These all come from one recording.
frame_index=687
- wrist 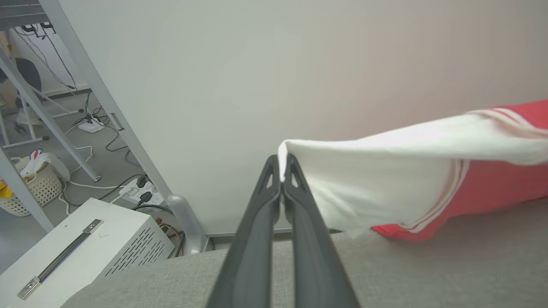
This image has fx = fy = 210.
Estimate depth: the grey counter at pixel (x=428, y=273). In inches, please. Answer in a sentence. The distance from the camera to the grey counter at pixel (x=428, y=273) is 6.5 inches.
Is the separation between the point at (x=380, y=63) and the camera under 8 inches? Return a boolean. False
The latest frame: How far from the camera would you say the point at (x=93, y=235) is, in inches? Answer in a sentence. Relative to the camera, the point at (x=93, y=235) sits at a depth of 17.7 inches.
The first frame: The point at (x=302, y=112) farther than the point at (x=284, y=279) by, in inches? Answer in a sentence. Depth-wise, the point at (x=302, y=112) exceeds the point at (x=284, y=279) by 4.7 inches.
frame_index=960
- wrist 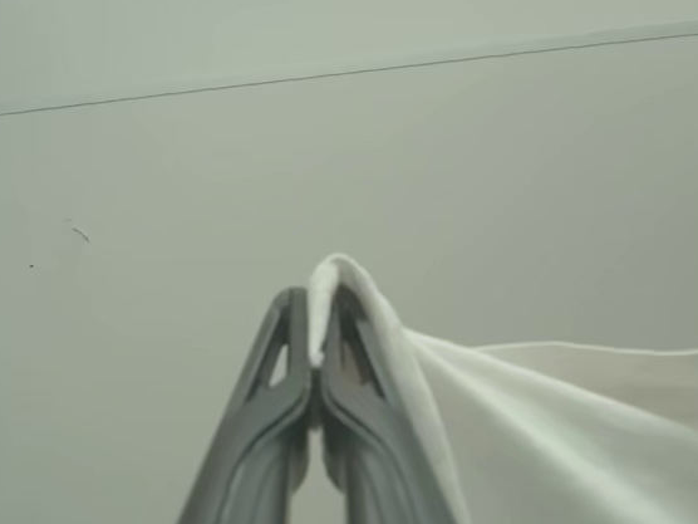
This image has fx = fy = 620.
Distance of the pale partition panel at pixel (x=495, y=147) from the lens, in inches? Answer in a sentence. The pale partition panel at pixel (x=495, y=147) lies at roughly 23.2 inches from the camera.
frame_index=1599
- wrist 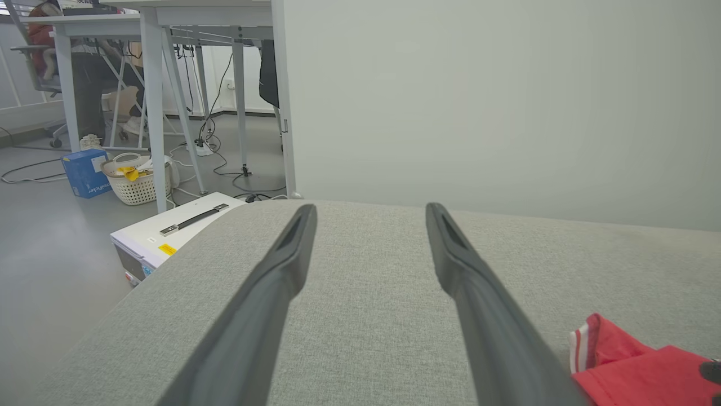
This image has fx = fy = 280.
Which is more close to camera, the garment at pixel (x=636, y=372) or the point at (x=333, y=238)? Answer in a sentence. Depth-wise, of the garment at pixel (x=636, y=372) and the point at (x=333, y=238), the nearer is the garment at pixel (x=636, y=372).
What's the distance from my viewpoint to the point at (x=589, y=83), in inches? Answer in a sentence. Along the camera's viewing axis, the point at (x=589, y=83) is 20.5 inches out.
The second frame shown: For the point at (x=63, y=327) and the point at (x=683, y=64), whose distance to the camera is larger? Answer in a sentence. Between the point at (x=683, y=64) and the point at (x=63, y=327), the one that lies farther from the camera is the point at (x=683, y=64).
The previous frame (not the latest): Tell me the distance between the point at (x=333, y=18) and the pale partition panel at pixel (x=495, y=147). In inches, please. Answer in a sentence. Measured in 3D, the distance from the point at (x=333, y=18) to the pale partition panel at pixel (x=495, y=147) is 7.9 inches.
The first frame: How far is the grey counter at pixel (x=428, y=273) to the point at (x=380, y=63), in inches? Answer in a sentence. The distance from the grey counter at pixel (x=428, y=273) to the point at (x=380, y=63) is 9.0 inches.
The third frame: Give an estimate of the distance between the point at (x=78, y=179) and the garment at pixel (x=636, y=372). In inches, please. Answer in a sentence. The segment joining the point at (x=78, y=179) and the garment at pixel (x=636, y=372) has a length of 64.3 inches.
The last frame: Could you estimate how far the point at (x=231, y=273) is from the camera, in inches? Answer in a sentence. The point at (x=231, y=273) appears at a camera distance of 12.2 inches.
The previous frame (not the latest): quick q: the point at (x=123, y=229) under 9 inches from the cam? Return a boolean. False
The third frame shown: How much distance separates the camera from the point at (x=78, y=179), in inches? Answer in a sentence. From where the picture was taken, the point at (x=78, y=179) is about 42.7 inches away.
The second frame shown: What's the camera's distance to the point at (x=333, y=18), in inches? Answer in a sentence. The estimated depth of the point at (x=333, y=18) from the camera is 23.7 inches.
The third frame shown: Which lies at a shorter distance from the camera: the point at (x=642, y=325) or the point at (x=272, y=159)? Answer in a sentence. Between the point at (x=642, y=325) and the point at (x=272, y=159), the one closer to the camera is the point at (x=642, y=325).
